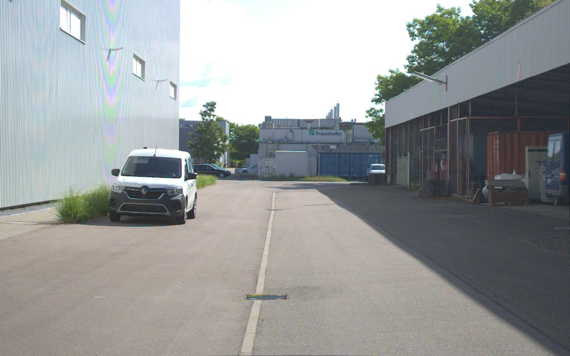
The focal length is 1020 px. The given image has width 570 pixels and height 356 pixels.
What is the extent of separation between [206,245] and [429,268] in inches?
215

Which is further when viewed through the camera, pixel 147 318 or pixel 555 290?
pixel 555 290

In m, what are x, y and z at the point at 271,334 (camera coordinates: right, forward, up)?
(-0.10, 9.37, -1.46)

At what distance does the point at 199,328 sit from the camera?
9.76m

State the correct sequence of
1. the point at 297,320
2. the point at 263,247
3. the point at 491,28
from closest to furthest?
the point at 297,320
the point at 263,247
the point at 491,28

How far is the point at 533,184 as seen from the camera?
110 ft

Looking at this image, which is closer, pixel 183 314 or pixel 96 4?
pixel 183 314

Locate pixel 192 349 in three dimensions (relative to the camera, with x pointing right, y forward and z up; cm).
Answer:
(-76, 853, -146)

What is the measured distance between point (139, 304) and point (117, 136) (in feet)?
102

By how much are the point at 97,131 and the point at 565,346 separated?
30.6 metres

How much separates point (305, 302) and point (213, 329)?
2.17 metres

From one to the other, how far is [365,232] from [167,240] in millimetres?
4762

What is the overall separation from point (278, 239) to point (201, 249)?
323 cm

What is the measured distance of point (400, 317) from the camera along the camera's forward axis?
33.0 ft

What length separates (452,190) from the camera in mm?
43375

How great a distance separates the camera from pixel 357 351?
27.5 ft

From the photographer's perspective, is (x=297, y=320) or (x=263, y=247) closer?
(x=297, y=320)

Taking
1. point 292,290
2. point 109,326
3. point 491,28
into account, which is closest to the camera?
point 109,326

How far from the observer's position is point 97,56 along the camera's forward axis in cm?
3710

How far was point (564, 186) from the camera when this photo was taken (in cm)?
3063

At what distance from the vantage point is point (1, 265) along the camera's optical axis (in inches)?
557

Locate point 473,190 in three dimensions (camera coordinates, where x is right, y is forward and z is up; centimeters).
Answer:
(762, 4080, -66)

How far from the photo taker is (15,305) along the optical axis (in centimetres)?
1055
